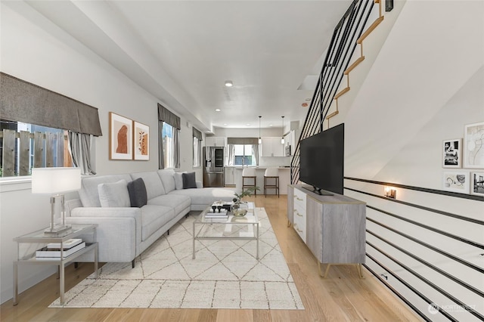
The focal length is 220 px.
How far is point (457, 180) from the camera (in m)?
2.922
